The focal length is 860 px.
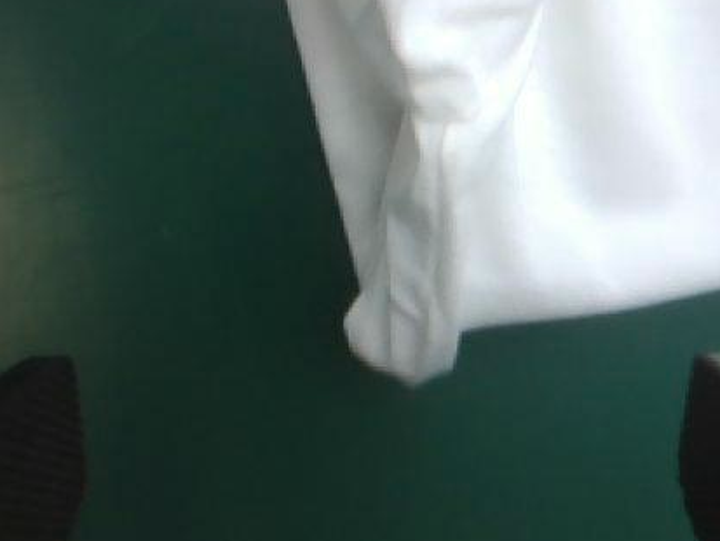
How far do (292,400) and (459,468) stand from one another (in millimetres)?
40

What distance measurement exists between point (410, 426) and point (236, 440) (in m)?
0.038

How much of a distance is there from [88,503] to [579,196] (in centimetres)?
12.2

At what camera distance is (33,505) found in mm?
109

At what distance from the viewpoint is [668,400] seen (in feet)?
0.633

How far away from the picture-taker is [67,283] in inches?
7.02

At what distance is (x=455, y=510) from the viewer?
0.197m

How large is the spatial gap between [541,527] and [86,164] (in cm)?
12.6

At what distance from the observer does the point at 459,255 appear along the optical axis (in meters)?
0.167

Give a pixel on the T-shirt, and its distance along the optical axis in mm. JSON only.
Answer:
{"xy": [405, 339], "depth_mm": 174}

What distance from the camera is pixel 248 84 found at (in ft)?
0.557

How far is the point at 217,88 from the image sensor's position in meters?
0.170

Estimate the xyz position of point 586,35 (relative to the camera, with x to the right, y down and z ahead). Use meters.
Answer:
(0.045, -0.047, 0.169)

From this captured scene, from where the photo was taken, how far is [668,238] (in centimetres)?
18.0

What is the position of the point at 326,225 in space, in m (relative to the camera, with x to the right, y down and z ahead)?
(-0.007, -0.009, 0.178)
